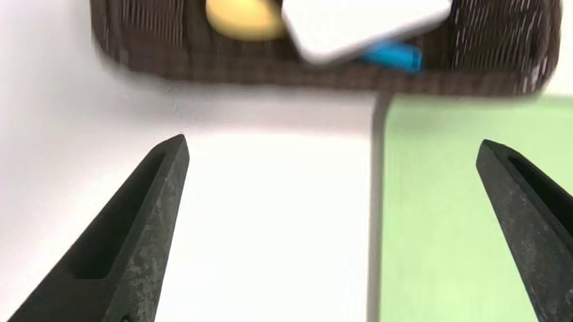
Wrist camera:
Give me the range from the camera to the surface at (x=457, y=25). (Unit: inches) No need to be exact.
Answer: I'd say 14in.
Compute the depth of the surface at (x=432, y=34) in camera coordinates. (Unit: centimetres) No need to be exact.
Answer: Close to 36cm.
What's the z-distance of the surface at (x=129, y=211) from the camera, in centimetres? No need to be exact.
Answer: Roughly 9cm.
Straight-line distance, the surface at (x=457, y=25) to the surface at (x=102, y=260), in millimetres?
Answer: 355mm
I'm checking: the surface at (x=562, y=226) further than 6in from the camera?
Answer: no
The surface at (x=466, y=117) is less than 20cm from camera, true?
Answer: no
